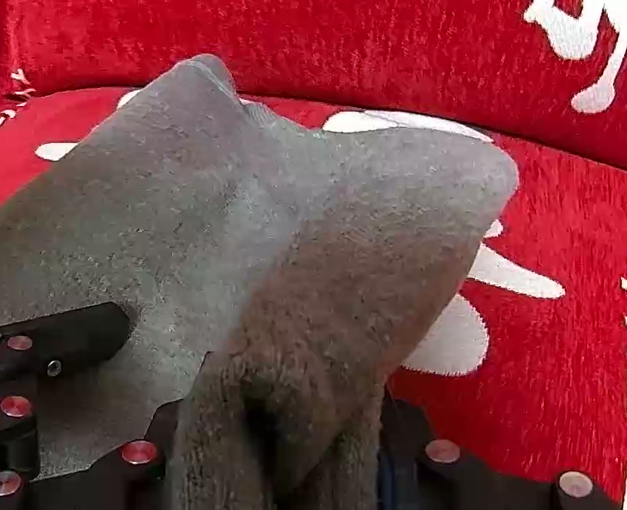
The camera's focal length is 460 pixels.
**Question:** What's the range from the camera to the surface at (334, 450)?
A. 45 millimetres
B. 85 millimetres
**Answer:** B.

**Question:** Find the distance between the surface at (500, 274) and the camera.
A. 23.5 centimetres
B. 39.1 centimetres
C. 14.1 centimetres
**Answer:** A.

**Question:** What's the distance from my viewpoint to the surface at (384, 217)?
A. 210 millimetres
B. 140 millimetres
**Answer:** B.

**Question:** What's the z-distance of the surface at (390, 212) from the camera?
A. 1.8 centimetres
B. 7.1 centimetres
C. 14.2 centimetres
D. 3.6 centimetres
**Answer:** C.

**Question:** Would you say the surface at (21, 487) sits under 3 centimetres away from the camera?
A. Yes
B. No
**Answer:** B.

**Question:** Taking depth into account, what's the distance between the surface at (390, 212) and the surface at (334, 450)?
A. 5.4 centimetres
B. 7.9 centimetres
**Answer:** B.

